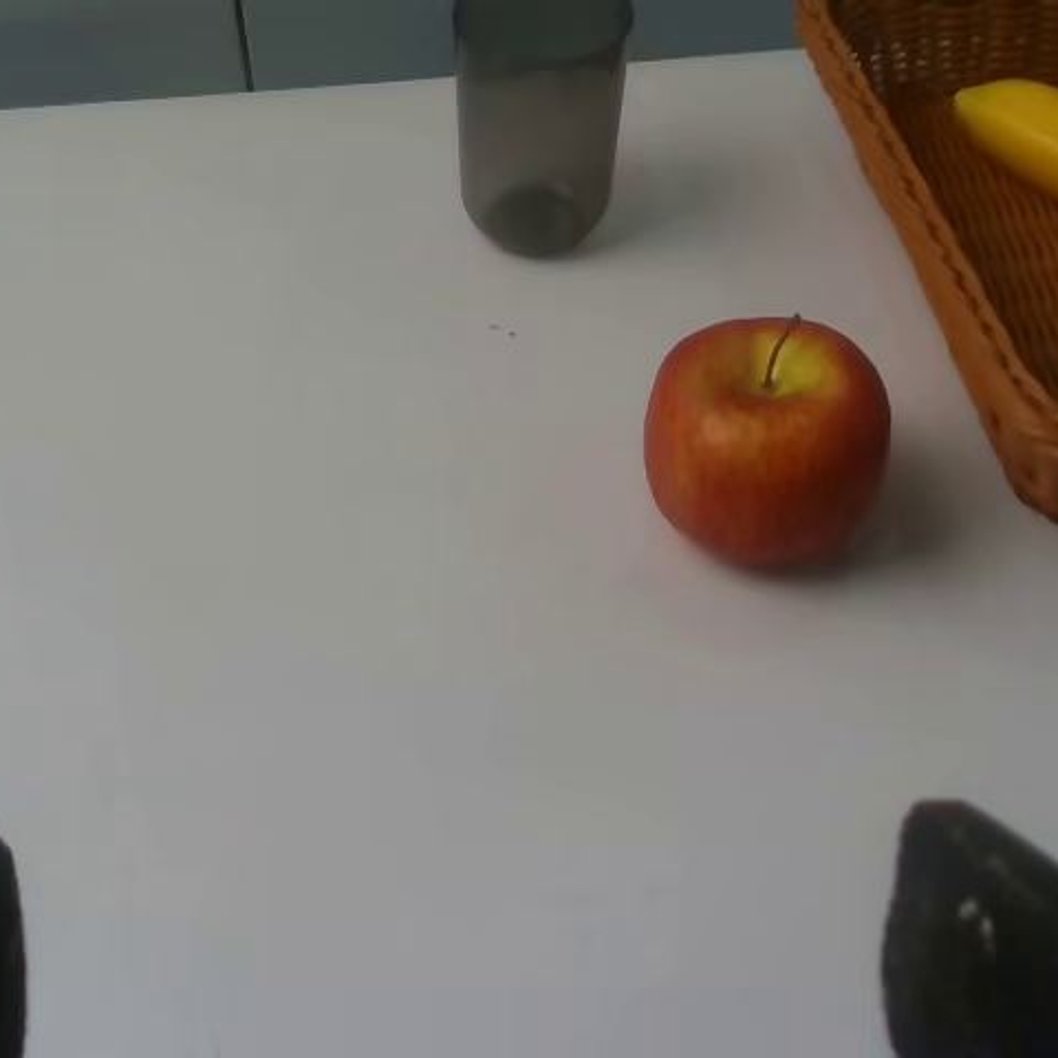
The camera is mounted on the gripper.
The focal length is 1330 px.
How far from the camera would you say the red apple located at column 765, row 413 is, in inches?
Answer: ~16.4 inches
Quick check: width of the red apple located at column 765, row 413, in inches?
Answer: ~3.0 inches
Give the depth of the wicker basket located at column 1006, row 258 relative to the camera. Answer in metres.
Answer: ~0.532 metres
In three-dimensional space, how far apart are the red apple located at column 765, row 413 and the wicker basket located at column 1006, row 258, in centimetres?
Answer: ~18.3 centimetres
